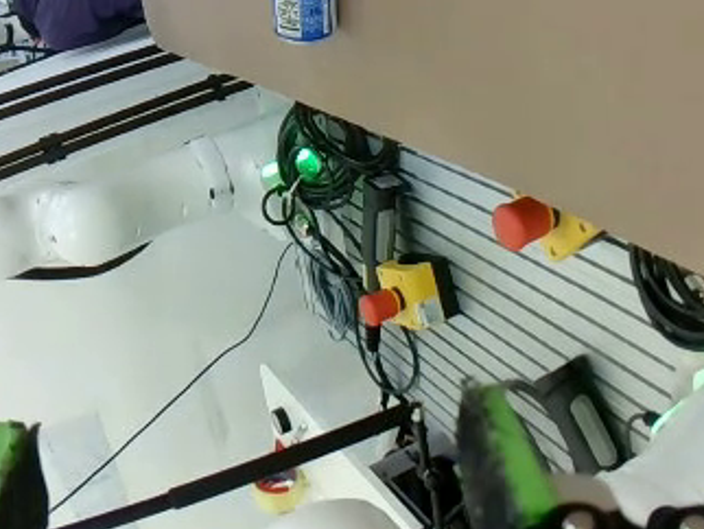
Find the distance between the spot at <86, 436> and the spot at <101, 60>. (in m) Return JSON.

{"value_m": 0.873}

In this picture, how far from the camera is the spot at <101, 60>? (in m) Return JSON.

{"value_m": 1.653}

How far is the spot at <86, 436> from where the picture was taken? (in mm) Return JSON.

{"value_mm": 1748}

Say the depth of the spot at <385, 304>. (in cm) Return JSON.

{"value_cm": 90.5}

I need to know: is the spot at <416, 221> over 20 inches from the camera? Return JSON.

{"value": true}

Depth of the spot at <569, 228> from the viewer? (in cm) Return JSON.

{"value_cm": 60.2}

